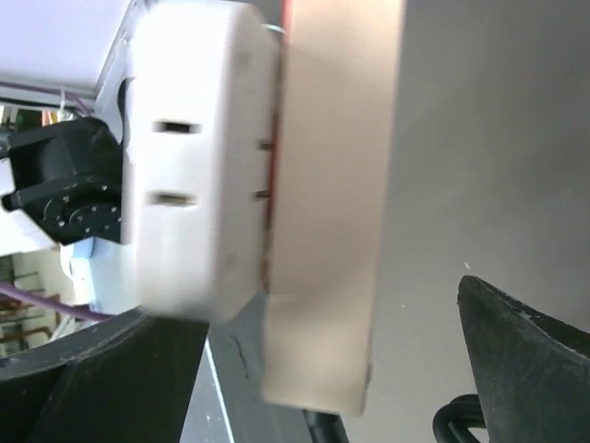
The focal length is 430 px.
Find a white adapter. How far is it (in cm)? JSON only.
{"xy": [205, 55], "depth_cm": 7.3}
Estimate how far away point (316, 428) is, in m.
0.321
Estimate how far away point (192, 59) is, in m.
0.073
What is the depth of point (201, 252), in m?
0.078
